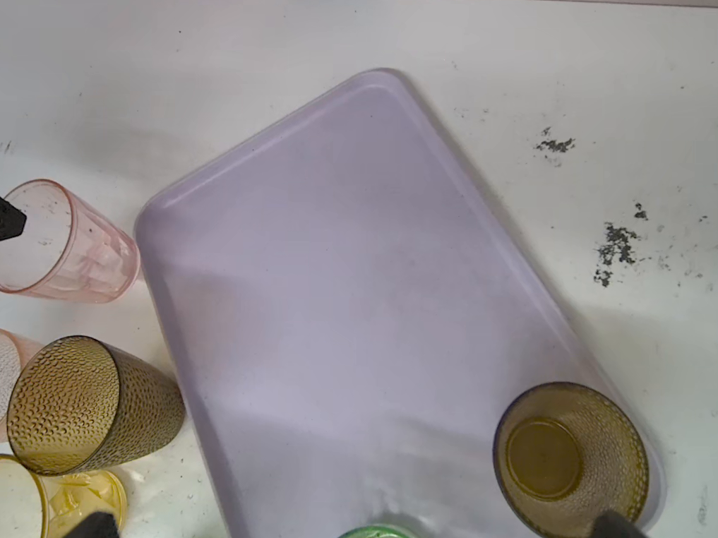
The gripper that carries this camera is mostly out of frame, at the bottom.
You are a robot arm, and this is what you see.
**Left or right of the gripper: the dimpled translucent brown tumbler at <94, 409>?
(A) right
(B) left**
B

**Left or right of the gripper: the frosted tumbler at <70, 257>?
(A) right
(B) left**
B

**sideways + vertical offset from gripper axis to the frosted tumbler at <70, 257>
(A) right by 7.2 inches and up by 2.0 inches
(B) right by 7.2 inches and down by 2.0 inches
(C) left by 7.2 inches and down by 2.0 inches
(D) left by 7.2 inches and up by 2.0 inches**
C

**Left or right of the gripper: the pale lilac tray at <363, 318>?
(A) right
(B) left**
A

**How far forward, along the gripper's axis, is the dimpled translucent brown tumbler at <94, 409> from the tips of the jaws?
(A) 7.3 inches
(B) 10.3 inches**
A

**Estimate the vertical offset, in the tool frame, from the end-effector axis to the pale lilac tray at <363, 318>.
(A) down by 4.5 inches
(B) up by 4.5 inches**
A

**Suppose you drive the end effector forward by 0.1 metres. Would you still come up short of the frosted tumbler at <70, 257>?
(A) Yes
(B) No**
A

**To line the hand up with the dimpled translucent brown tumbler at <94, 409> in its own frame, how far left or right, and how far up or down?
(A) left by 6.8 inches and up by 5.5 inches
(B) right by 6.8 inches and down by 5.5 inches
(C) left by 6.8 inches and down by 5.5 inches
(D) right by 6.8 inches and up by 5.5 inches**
C

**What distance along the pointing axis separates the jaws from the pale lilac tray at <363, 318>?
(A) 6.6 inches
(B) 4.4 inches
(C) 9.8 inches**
C

